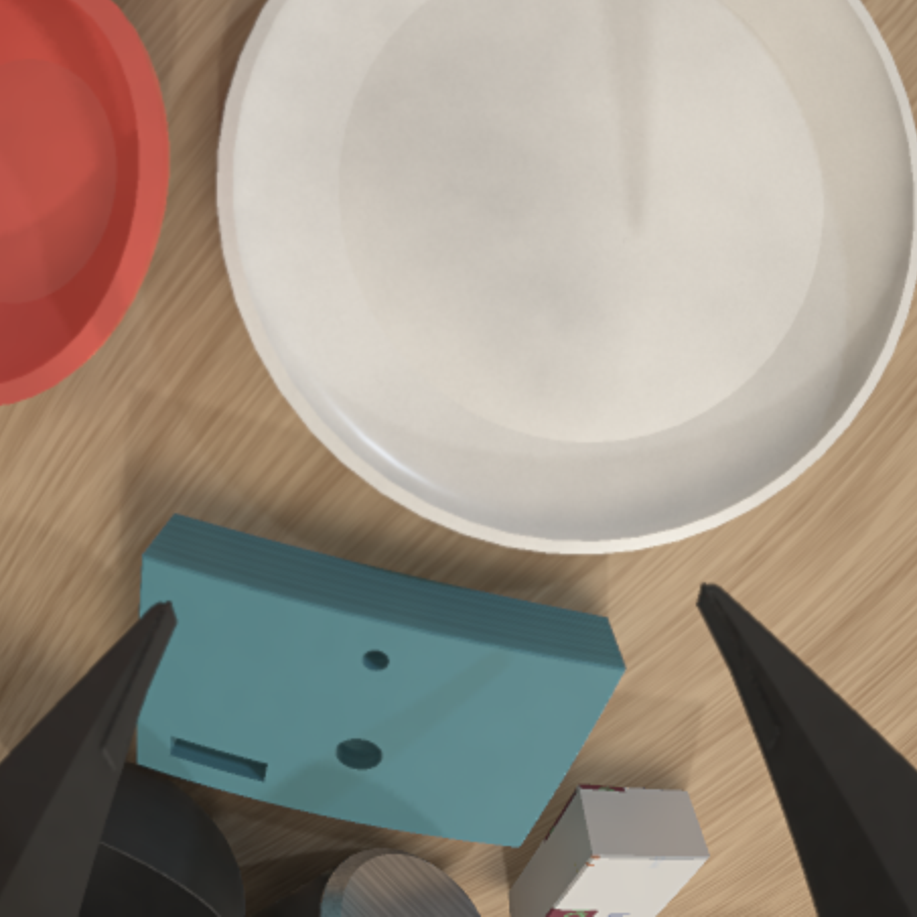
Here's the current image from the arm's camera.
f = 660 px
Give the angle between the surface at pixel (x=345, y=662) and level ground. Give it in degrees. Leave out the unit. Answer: 0
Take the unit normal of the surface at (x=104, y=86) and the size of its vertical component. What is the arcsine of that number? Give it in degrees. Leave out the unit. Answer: 54
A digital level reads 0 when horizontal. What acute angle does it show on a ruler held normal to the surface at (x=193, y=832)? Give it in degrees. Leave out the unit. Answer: 17
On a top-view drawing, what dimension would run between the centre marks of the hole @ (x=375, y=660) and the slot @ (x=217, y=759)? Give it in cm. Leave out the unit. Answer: 6
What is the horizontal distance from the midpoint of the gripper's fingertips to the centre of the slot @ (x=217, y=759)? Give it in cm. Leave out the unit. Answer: 8
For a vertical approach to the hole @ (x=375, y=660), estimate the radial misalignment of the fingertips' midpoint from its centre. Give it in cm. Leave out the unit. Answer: 3
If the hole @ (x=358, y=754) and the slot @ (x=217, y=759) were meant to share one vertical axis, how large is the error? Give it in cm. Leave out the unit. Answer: 4
